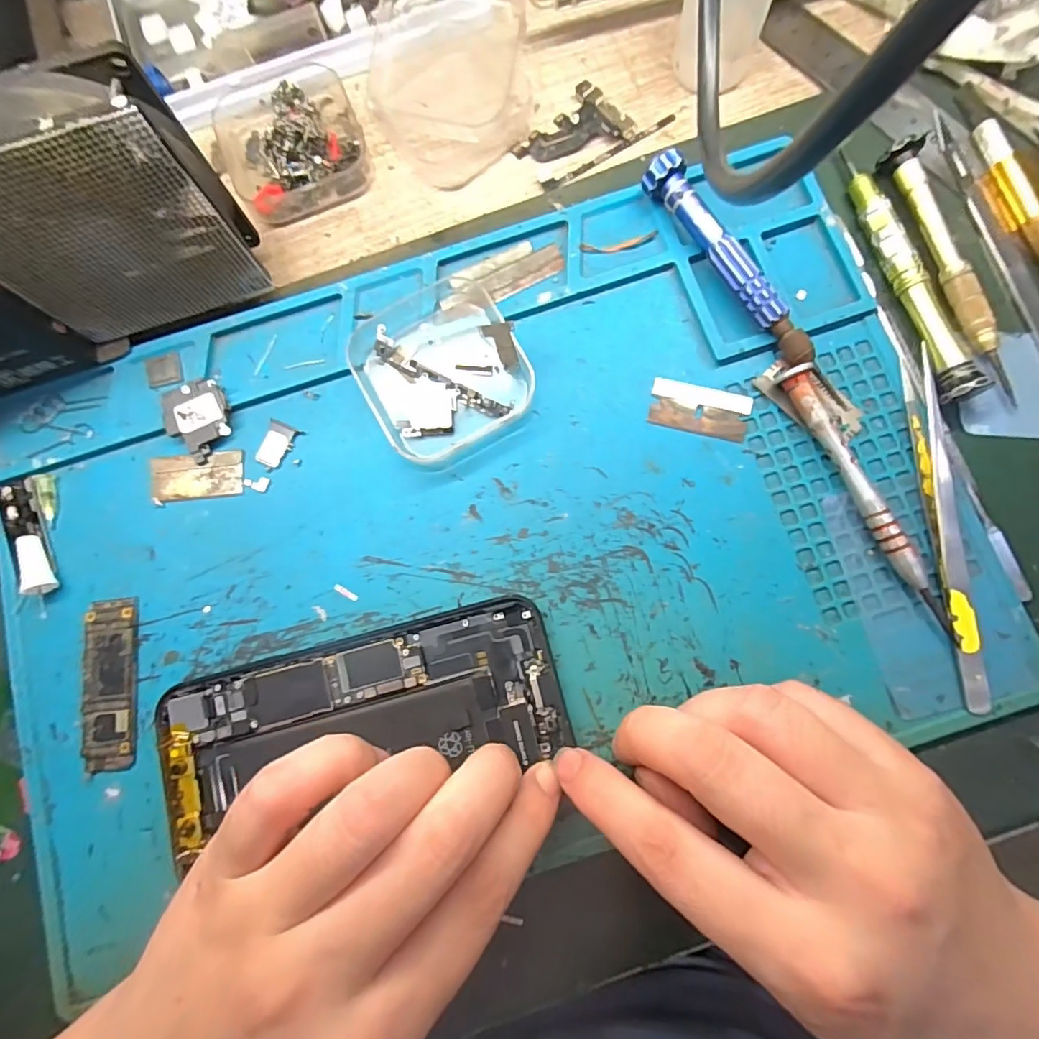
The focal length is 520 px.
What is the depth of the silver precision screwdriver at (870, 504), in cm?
19.8
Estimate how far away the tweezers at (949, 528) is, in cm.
19.5
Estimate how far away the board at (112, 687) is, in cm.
20.2
